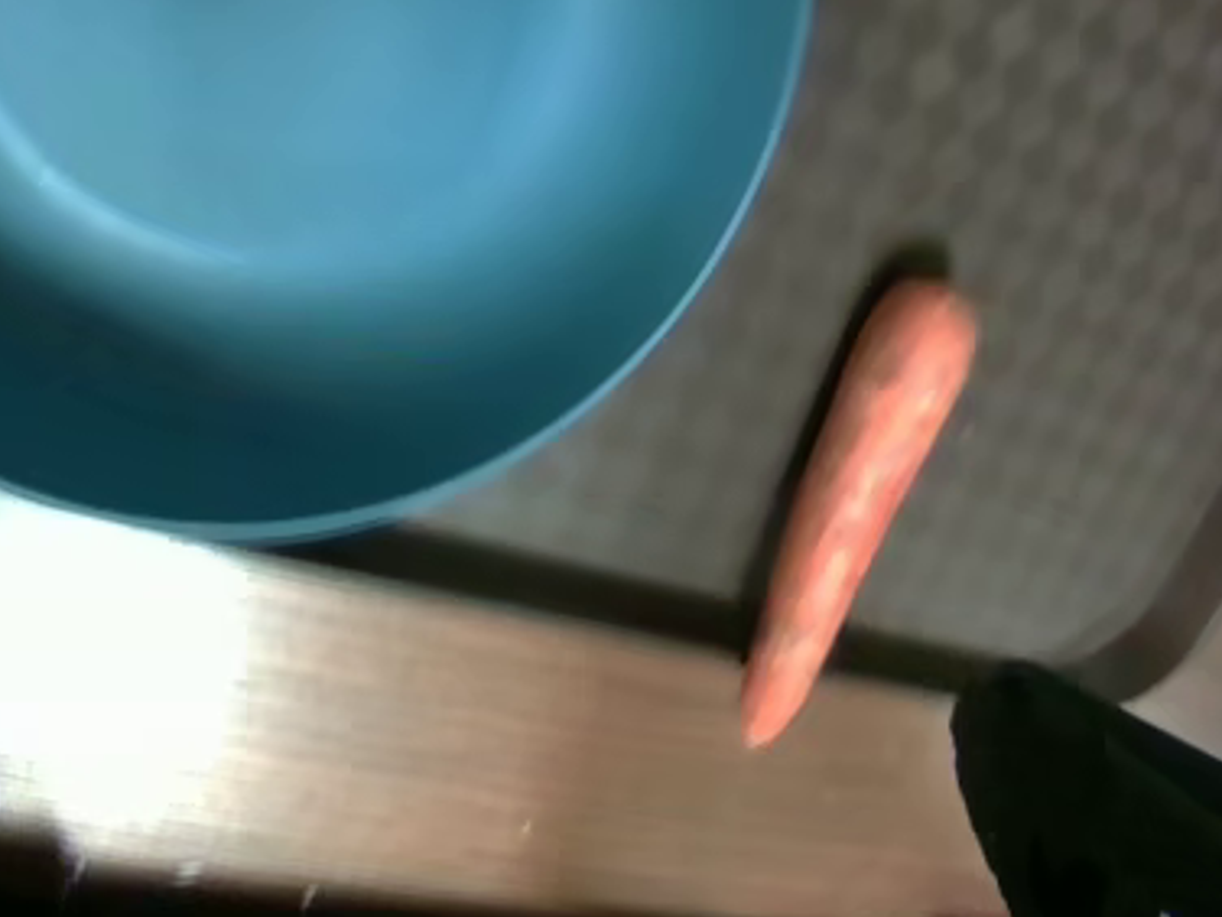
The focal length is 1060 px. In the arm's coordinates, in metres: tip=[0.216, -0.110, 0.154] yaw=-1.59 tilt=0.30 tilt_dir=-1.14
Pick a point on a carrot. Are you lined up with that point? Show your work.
Carrot: at (914, 352)
Spot straight below the gripper: (269, 284)
Error right in the image: about 0.158 m
Error up in the image: about -0.022 m
Image right, in the arm's axes = (cos(yaw), sin(yaw)) = (cos(-1.59), sin(-1.59)) = (-0.019, -1.000)
Image up, in the arm's axes = (-sin(yaw), cos(yaw)) = (1.000, -0.019)
Move = error right * image right + error up * image up = 0.158 * (-0.019, -1.000) + (-0.022) * (1.000, -0.019) = (-0.025, -0.158) m
Target = tip + move = (0.216, -0.110) + (-0.025, -0.158) = (0.191, -0.268) m
Length of the move = sqrt((-0.025)^2 + (-0.158)^2) = 0.160 m
Lined up (within 0.02 m)? 0.160 >= 0.02, so no
